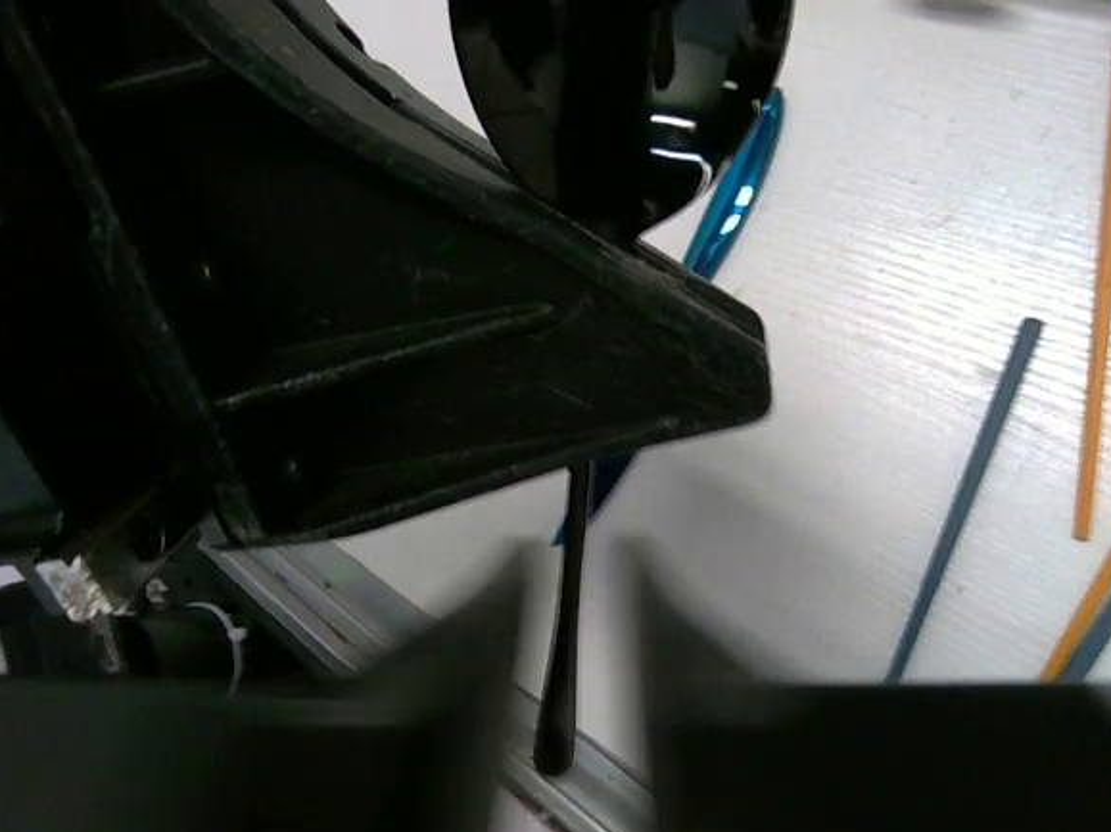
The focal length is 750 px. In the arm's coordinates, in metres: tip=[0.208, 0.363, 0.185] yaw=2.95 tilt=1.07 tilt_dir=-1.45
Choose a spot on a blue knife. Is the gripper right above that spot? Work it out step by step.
Blue knife: at (735, 196)
Where the gripper would land: (802, 553)
Offset right in the picture ≈ -0.023 m
Offset up in the picture ≈ 0.148 m
Picture right, in the arm's axes = (cos(yaw), sin(yaw)) = (cos(2.95), sin(2.95)) = (-0.982, 0.190)
Picture up, in the arm's axes = (-sin(yaw), cos(yaw)) = (-0.190, -0.982)
Move = offset right × picture right + offset up × picture up = -0.023 × (-0.982, 0.190) + 0.148 × (-0.190, -0.982) = (-0.006, -0.150) m
Target = tip + move = (0.208, 0.363) + (-0.006, -0.150) = (0.202, 0.213) m
Length of the move = √((-0.006)² + (-0.150)²) = 0.150 m
Lined up (within 0.02 m)? 0.150 ≥ 0.02, so no
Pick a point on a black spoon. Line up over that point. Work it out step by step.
Black spoon: at (616, 106)
Where the gripper would land: (802, 553)
Offset right in the picture ≈ 0.031 m (as if seen from straight overhead; perspective puts the point's pixel left of the landing spot)
Offset up in the picture ≈ 0.061 m
Picture right, in the arm's axes = (cos(yaw), sin(yaw)) = (cos(2.95), sin(2.95)) = (-0.982, 0.190)
Picture up, in the arm's axes = (-sin(yaw), cos(yaw)) = (-0.190, -0.982)
Move = offset right × picture right + offset up × picture up = 0.031 × (-0.982, 0.190) + 0.061 × (-0.190, -0.982) = (-0.042, -0.054) m
Target = tip + move = (0.208, 0.363) + (-0.042, -0.054) = (0.166, 0.309) m
Length of the move = √((-0.042)² + (-0.054)²) = 0.068 m
Lined up before the move (within 0.02 m)? 0.068 ≥ 0.02, so no
